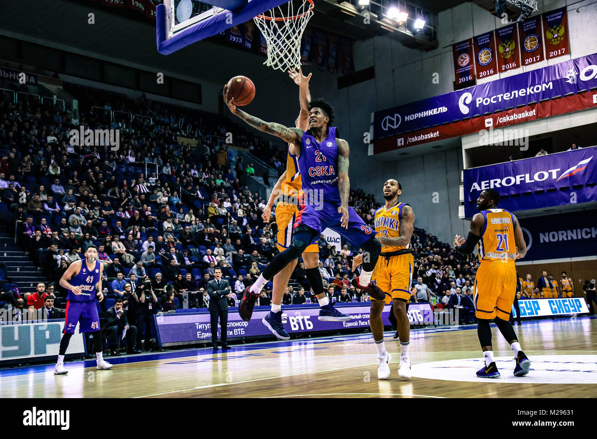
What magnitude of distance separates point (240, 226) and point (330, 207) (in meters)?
14.6

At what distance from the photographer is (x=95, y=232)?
15391 millimetres

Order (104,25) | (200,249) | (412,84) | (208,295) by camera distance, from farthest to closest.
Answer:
(412,84), (104,25), (200,249), (208,295)

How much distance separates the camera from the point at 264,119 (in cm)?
3381

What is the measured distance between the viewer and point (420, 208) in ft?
104

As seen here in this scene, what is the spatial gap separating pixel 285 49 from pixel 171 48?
7.18ft

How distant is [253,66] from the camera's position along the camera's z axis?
3158 cm

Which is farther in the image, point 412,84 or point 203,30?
point 412,84

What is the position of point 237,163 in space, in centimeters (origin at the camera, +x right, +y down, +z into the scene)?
(-278, -253, 2612)

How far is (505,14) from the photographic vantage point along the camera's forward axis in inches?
984

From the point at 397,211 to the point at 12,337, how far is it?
787 centimetres

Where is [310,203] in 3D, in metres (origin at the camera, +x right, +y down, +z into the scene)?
(0.12, -0.16, 5.64)

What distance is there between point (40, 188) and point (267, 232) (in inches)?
300

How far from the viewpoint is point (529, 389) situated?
4.93m

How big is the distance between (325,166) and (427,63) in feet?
87.1

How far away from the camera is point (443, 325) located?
20.5m

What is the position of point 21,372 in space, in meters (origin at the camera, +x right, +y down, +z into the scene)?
(-4.59, 2.53, 9.56)

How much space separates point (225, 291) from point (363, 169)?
68.4 ft

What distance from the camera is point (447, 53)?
29.4 metres

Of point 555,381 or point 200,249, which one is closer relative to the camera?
point 555,381

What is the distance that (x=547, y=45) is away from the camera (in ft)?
85.7

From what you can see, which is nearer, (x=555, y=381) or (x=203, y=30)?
(x=555, y=381)

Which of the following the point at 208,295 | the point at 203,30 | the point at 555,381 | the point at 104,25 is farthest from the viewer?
the point at 104,25
